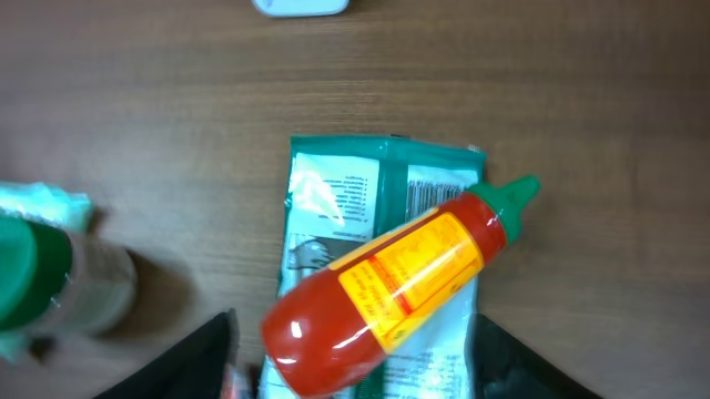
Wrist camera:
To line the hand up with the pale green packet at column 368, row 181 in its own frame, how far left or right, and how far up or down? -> 0.4 inches right / 0.9 inches down
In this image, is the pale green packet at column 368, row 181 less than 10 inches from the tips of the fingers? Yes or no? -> Yes
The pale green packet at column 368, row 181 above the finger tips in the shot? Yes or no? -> Yes
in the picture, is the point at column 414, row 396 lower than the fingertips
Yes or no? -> Yes
